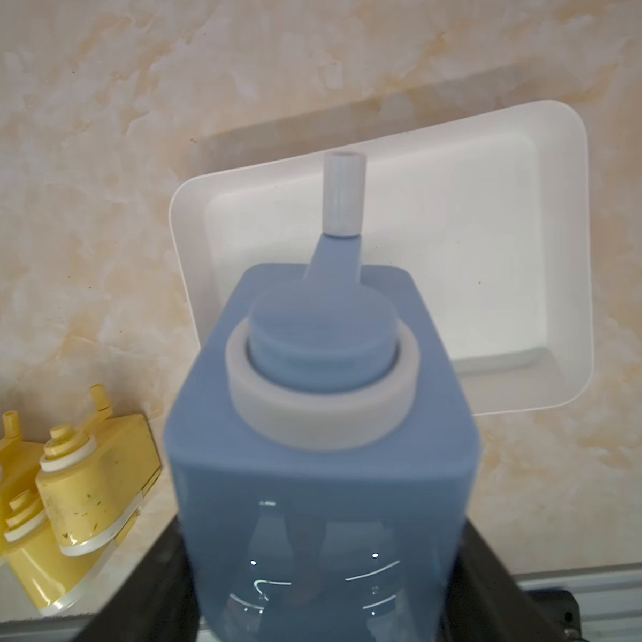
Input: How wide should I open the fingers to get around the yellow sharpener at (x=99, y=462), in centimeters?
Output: 8.2 cm
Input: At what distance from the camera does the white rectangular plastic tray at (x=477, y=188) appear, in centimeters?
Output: 26.3 cm
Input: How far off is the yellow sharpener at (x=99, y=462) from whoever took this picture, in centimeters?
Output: 26.2 cm
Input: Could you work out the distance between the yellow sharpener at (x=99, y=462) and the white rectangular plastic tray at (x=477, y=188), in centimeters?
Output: 33.4 cm
